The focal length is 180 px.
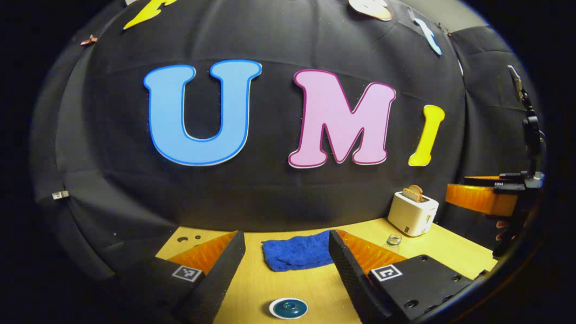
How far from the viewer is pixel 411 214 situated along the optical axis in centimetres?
51.5

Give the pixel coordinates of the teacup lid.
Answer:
(288, 308)

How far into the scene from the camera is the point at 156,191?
0.447m

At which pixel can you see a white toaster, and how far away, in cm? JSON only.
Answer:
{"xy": [412, 213], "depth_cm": 50.7}

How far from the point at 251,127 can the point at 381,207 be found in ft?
2.098

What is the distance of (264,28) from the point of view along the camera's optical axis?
34.0 cm

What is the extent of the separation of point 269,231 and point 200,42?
0.749m

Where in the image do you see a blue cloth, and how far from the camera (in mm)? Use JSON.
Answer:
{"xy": [297, 251], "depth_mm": 493}

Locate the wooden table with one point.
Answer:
(314, 291)

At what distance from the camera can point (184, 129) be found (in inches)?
15.15

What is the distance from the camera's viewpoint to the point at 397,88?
460 millimetres

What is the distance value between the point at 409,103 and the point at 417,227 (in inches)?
20.66

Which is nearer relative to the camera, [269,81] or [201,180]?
[269,81]

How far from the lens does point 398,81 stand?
0.453 meters

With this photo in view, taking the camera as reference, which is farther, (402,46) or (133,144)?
(402,46)

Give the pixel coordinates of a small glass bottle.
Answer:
(394, 240)

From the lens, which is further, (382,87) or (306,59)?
(382,87)

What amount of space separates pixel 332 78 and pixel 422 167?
0.596 metres

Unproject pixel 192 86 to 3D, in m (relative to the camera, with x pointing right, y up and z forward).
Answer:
(-0.244, 0.219, 0.353)

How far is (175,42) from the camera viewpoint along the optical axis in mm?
294

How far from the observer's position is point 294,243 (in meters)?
0.537

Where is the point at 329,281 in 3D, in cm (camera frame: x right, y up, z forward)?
(11.9, -38.2, 36.8)
